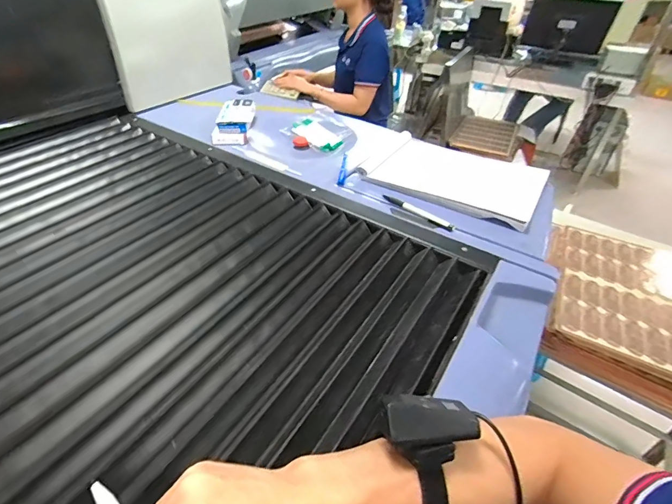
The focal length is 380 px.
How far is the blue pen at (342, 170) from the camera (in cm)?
78.4
